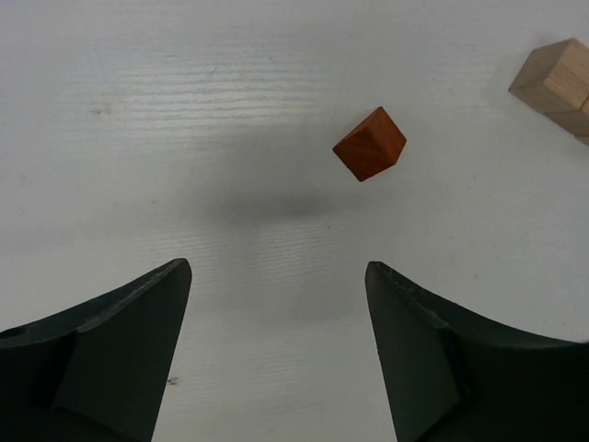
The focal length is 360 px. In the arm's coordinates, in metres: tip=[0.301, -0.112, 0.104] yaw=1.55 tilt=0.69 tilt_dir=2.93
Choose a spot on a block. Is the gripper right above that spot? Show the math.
Block: at (373, 146)
Going straight down, the gripper lands at: (262, 224)
Offset right in the picture ≈ 0.064 m
Offset up in the picture ≈ 0.049 m
Picture right, in the arm's axes = (cos(yaw), sin(yaw)) = (cos(1.55), sin(1.55)) = (0.021, 1.000)
Picture up, in the arm's axes = (-sin(yaw), cos(yaw)) = (-1.000, 0.021)
Move = offset right × picture right + offset up × picture up = 0.064 × (0.021, 1.000) + 0.049 × (-1.000, 0.021) = (-0.048, 0.065) m
Target = tip + move = (0.301, -0.112) + (-0.048, 0.065) = (0.253, -0.047) m
Distance to move = √((-0.048)² + 0.065²) = 0.081 m
Lined up (within 0.02 m)? 0.081 ≥ 0.02, so no
